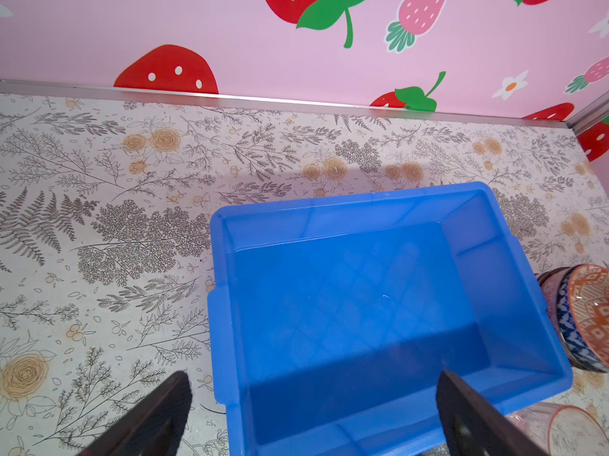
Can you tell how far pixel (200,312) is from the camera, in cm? Close to 31.8 centimetres.
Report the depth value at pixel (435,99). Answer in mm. Roughly 526 millimetres from the viewpoint.
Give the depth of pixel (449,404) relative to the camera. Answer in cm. 8.9 centimetres, roughly.
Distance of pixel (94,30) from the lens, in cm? Close to 36.6 centimetres.
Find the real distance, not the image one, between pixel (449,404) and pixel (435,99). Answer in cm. The distance is about 57.8 centimetres.
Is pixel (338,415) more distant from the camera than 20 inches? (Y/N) N
